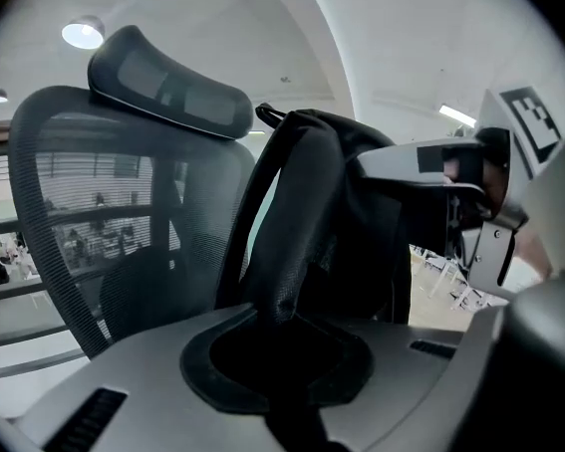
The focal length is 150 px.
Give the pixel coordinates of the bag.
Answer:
[303,205]

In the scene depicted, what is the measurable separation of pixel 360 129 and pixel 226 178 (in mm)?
318

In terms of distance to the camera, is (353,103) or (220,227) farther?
(353,103)

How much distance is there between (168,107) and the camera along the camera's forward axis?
7.39 inches

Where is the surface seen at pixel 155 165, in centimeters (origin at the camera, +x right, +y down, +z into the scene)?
(-21.5, -10.6, 19.9)

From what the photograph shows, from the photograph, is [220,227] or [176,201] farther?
[220,227]

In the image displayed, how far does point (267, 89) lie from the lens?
10.221 feet

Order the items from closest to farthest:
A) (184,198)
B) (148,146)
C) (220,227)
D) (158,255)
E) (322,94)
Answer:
1. (148,146)
2. (158,255)
3. (184,198)
4. (220,227)
5. (322,94)

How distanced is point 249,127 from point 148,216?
312 millimetres

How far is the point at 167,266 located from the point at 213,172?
0.229m

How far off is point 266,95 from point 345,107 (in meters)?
2.934

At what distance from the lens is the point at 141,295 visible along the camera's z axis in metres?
0.182

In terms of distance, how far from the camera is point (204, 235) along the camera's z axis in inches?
12.46

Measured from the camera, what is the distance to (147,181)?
191mm

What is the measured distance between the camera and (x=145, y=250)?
0.197m

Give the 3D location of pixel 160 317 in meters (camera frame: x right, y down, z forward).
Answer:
(-0.231, 0.177, 0.210)

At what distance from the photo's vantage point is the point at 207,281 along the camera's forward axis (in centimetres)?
32.5

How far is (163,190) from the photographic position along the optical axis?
22.2cm
